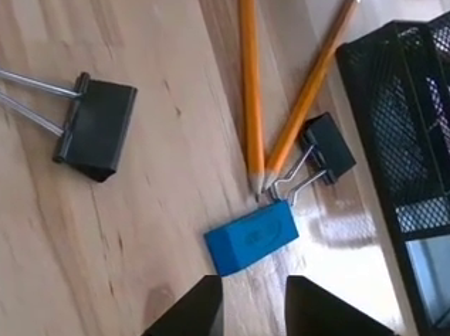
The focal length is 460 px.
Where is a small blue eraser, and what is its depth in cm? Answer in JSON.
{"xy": [244, 240], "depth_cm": 19.3}
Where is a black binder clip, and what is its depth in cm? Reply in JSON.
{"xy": [92, 132], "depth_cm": 15.2}
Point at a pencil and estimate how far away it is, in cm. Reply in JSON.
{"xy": [308, 94], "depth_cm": 24.4}
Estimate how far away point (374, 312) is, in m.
0.259
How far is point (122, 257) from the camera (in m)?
0.162
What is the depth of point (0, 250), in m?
0.136
